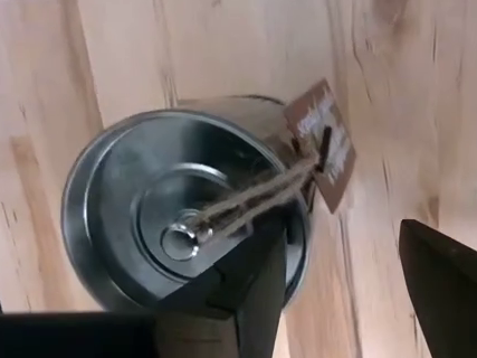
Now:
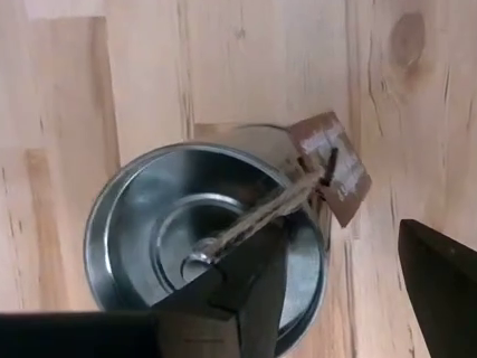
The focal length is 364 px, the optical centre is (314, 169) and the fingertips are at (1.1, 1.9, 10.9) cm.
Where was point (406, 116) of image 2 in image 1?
[393, 76]
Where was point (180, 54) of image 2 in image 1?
[156, 26]
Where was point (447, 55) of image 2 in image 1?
[433, 6]
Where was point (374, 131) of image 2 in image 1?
[362, 94]
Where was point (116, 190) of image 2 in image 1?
[93, 160]
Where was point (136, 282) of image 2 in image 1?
[120, 256]
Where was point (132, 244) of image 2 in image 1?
[113, 220]
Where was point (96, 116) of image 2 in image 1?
[78, 98]
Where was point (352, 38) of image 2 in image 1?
out of view
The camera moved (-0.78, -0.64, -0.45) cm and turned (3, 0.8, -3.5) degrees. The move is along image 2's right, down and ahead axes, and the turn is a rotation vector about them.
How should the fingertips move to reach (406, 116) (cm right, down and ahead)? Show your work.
In image 1: (393, 76)
Lens distortion: small
Corrected for the turn = (393, 76) rotated by (-3, -0.8, 3.5) degrees = (392, 101)
Disparity in y = 101 - 116 = -15 px
Pixels from centre = 101 - 169 = -68 px
Depth = (focal length · move down - pixels from centre · move ahead) / disparity = (364 · (-0.64) - (-68) · (-0.45)) / (-15) = (-232.96 - 30.6) / (-15) = -263.56 / (-15) = 17.6 cm
Right of the camera = (x - centre x) · depth / focal length = (406 - 314) · 17.6 / 364 = 4.4 cm
Down from the camera = (y - centre y) · depth / focal length = (116 - 169) · 17.6 / 364 = -2.6 cm
From the fingertips = (right, down, depth) - fingertips = (4.4, -2.6, 17.6) - (1.1, 1.9, 10.9) = (3.3, -4.5, 6.7) cm
Is that point where the fingertips would close? no
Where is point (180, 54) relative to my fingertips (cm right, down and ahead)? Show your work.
In image 1: (156, 26)
Lens distortion: small
Corrected for the turn = (156, 26) rotated by (-3, -0.8, 3.5) degrees = (161, 37)
Disparity in x = 161 - 180 = -19 px
Pixels from centre = 161 - 314 = -153 px
Depth = (focal length · move right - pixels from centre · move ahead) / disparity = (364 · (-0.78) - (-153) · (-0.45)) / (-19) = (-283.92 - 68.85) / (-19) = -352.77 / (-19) = 18.6 cm
Right of the camera = (x - centre x) · depth / focal length = (180 - 314) · 18.6 / 364 = -6.8 cm
Down from the camera = (y - centre y) · depth / focal length = (54 - 169) · 18.6 / 364 = -5.9 cm
From the fingertips = (right, down, depth) - fingertips = (-6.8, -5.9, 18.6) - (1.1, 1.9, 10.9) = (-7.9, -7.8, 7.7) cm
Is that point where the fingertips would close? no
